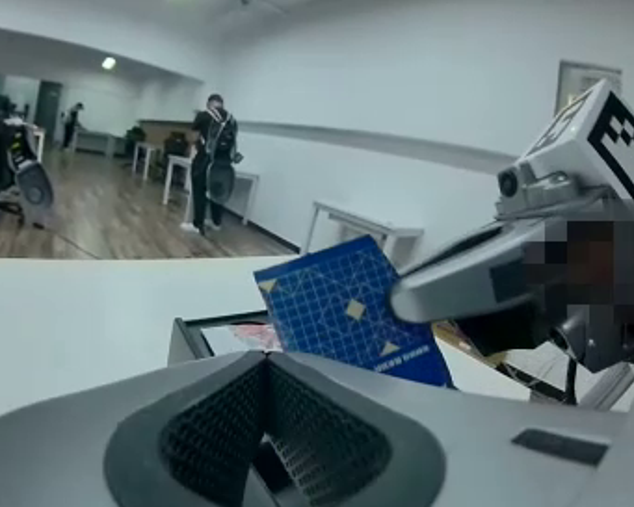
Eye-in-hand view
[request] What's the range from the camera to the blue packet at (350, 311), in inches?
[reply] 5.8
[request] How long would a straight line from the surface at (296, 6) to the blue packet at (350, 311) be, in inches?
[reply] 162.9
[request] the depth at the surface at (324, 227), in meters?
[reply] 2.940
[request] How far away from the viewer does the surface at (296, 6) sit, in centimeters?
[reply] 280.1
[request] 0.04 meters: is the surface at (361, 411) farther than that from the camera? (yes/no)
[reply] Yes.
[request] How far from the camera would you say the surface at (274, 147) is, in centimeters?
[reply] 332.6
